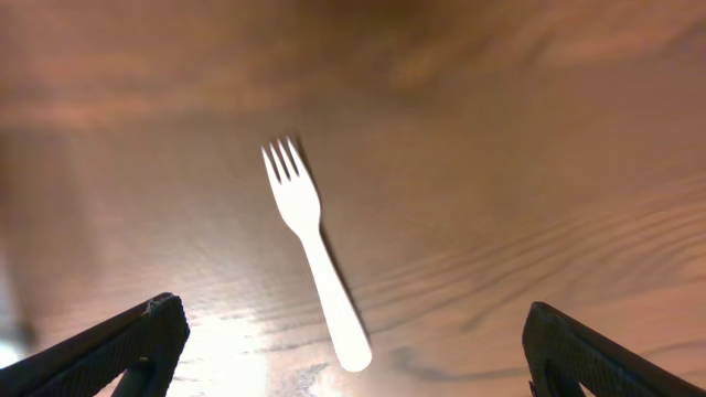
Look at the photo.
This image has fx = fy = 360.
**Along the gripper's pointing direction, would the white fork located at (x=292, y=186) lie beyond a 30 cm advance?
Options: Yes | No**
No

**Compute the lateral displacement of the white fork from the center of the fingertips.
Options: 3.7 cm to the left | 3.7 cm to the right**
3.7 cm to the left

